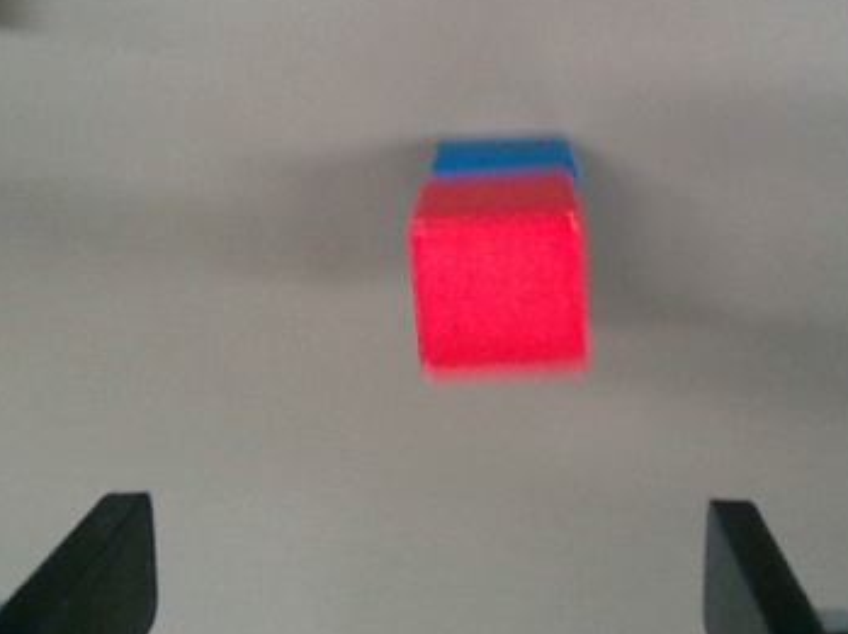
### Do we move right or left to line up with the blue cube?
right

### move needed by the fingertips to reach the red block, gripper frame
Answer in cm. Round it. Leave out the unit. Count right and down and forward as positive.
[1, -2, 12]

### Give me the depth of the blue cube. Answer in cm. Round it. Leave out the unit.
34

